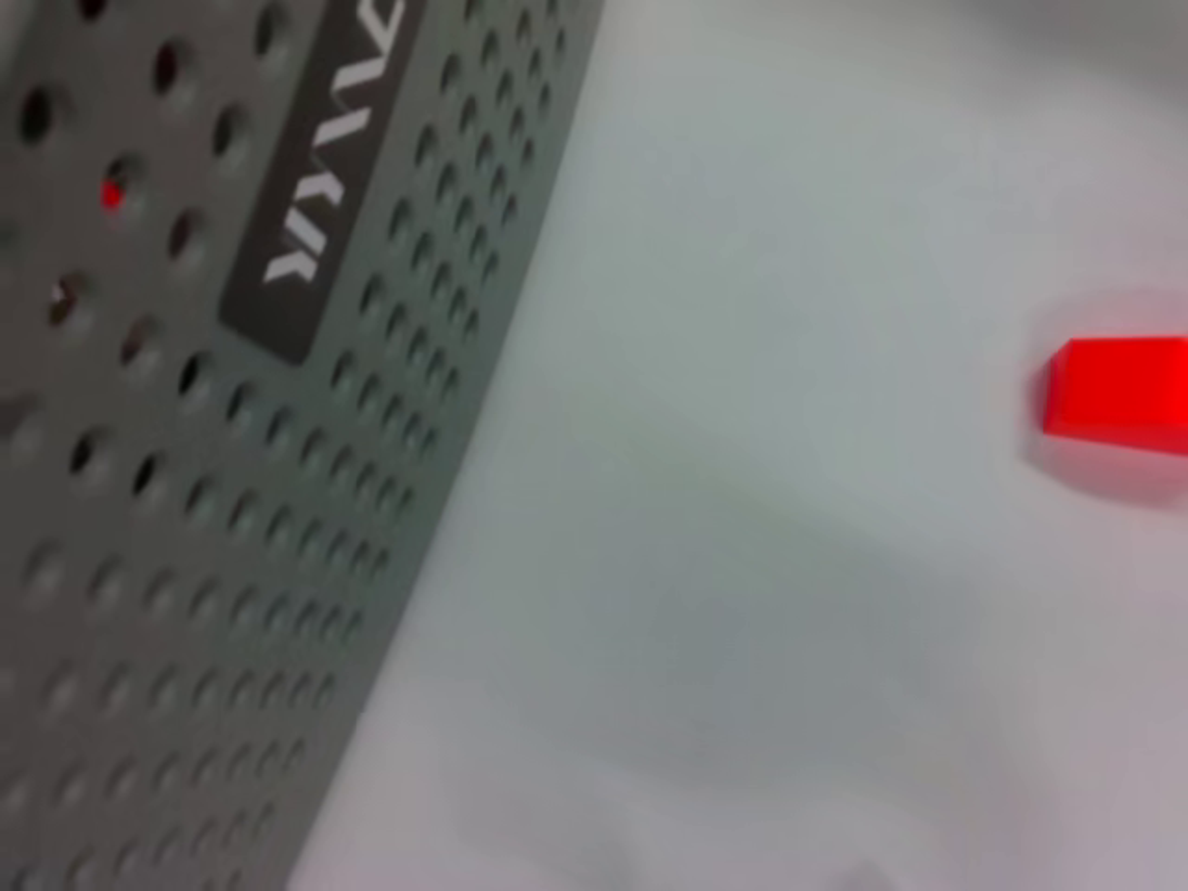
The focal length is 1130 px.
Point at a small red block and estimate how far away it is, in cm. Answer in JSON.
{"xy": [1116, 390], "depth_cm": 19.4}
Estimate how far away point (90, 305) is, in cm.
8.9
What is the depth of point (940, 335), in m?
0.212
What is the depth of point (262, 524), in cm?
13.1
